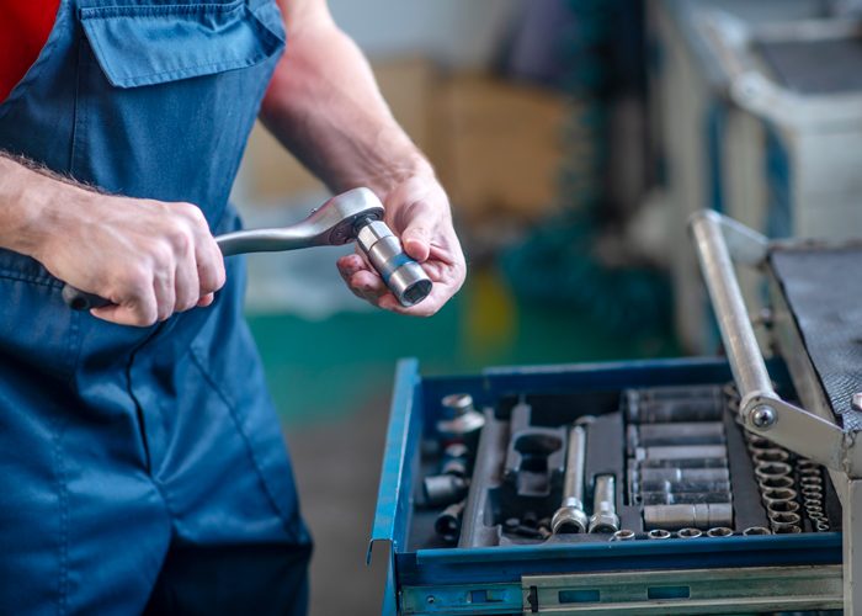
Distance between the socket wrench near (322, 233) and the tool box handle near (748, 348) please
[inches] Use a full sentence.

The vector from the socket wrench near (322, 233) to the tool box handle near (748, 348) has a length of 13.9 inches.

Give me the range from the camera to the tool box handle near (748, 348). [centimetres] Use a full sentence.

Along the camera's viewing axis, the tool box handle near (748, 348) is 157.2 centimetres out.

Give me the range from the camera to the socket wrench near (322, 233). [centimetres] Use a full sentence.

The depth of the socket wrench near (322, 233) is 157.9 centimetres.

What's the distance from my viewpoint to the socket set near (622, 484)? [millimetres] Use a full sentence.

The distance from the camera to the socket set near (622, 484) is 1654 millimetres.

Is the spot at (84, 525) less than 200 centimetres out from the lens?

yes

